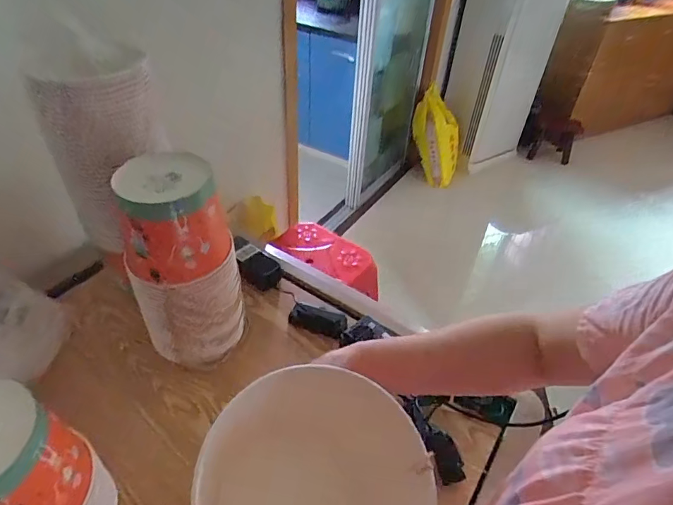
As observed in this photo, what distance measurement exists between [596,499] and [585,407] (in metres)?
0.108

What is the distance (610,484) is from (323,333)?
58.9 cm

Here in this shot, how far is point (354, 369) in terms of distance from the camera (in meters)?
0.478

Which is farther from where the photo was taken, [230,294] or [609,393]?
[230,294]

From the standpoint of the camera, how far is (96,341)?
0.790 metres

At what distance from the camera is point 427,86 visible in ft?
7.702

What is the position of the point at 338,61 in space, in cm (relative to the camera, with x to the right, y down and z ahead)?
(1.0, -104.8, 242.1)

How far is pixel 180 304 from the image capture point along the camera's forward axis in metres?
0.655

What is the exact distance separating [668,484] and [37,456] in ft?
1.729

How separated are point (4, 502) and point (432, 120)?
2511 millimetres

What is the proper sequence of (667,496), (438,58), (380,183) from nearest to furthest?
(667,496)
(438,58)
(380,183)

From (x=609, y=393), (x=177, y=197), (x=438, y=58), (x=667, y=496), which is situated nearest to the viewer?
(x=667, y=496)

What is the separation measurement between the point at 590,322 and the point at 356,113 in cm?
224.4

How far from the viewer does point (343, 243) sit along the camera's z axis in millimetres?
1296

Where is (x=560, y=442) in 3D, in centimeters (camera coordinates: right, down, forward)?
(16.7, 14.1, 32.9)

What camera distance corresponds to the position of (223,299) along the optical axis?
28.02 inches

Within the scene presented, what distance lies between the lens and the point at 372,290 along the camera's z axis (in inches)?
49.69

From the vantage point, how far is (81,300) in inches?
33.15

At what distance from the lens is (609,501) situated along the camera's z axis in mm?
268

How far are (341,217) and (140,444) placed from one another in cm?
188.2

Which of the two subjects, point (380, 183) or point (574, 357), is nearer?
point (574, 357)

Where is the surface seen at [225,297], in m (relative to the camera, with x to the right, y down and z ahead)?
(-0.180, 0.074, 0.715)

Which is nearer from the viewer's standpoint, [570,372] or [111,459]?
[570,372]
